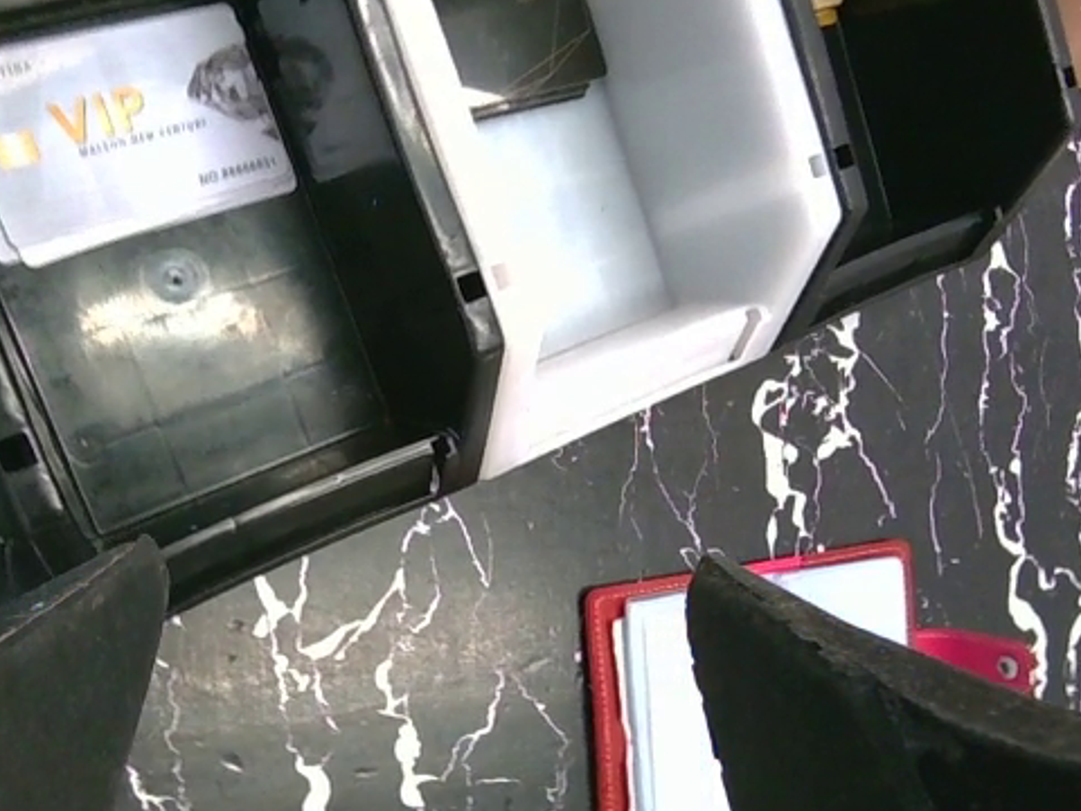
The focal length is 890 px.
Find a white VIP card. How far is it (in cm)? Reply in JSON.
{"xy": [95, 138], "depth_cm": 25.5}
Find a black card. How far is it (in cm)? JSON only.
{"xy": [510, 3], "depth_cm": 30.0}
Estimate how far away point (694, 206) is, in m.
0.30
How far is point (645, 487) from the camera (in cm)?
33.2
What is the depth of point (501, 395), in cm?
24.0
